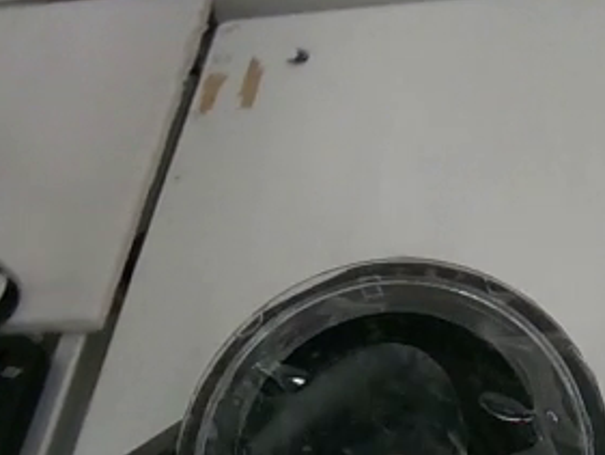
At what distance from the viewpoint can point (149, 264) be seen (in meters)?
0.34

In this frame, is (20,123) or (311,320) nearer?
(311,320)

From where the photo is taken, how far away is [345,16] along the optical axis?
0.40 m

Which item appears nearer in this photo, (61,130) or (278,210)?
(278,210)

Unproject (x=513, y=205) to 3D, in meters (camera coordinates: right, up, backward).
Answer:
(0.075, 0.008, -0.300)

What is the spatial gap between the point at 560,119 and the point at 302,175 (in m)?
0.10

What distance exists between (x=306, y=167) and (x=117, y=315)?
0.09 meters

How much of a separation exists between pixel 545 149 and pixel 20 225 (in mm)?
211

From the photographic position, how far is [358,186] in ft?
1.08

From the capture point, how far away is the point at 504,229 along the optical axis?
0.29m

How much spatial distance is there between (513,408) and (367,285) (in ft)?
0.10

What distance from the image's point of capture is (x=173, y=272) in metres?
0.33

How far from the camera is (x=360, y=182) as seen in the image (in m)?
0.33

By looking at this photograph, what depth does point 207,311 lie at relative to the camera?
1.028 ft

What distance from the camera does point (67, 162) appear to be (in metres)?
0.38

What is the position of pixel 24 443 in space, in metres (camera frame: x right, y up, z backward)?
(-0.095, -0.075, -0.303)

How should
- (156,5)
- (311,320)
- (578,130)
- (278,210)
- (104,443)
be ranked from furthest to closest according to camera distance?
(156,5) > (278,210) > (578,130) > (104,443) > (311,320)

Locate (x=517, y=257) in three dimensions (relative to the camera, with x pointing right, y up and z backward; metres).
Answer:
(0.073, -0.010, -0.286)

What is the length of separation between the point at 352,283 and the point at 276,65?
0.885ft

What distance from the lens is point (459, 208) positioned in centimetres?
30.7

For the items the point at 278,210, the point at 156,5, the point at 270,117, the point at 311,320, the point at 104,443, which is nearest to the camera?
the point at 311,320

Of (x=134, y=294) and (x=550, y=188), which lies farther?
(x=134, y=294)

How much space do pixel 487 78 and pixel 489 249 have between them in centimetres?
8.6
